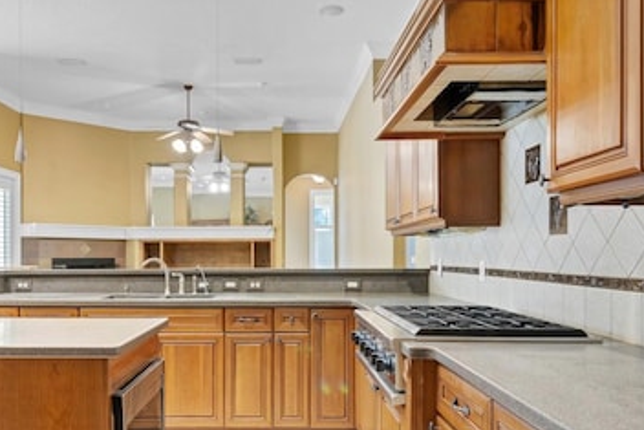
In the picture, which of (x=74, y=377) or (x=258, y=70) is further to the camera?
(x=258, y=70)

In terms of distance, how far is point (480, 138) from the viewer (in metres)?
3.13

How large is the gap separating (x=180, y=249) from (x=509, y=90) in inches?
264

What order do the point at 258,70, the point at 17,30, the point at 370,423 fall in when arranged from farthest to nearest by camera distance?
the point at 258,70, the point at 17,30, the point at 370,423

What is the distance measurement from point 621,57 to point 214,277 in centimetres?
345

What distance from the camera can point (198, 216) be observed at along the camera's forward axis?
11.0 m

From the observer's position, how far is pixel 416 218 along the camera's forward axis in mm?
3414

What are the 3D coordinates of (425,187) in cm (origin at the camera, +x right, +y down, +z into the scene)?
(52, -13, 327)

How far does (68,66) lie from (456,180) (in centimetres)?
430

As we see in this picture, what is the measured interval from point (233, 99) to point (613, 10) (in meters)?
6.14

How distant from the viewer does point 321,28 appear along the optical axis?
16.7ft

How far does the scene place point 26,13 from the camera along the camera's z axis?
4564 mm

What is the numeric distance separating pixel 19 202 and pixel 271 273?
4033mm

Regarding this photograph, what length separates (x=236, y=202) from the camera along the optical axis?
8669mm

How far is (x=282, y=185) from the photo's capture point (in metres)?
8.35

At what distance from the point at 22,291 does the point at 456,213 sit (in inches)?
124

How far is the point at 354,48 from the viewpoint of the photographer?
5617 mm

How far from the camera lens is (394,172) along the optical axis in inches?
159

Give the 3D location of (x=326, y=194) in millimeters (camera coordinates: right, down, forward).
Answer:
(52, -347, 11302)

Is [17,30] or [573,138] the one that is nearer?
[573,138]

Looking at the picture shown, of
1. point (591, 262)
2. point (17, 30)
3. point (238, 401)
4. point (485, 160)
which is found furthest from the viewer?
point (17, 30)

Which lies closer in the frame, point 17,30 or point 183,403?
point 183,403

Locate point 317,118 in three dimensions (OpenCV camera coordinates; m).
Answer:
(-0.09, -1.26, 8.30)
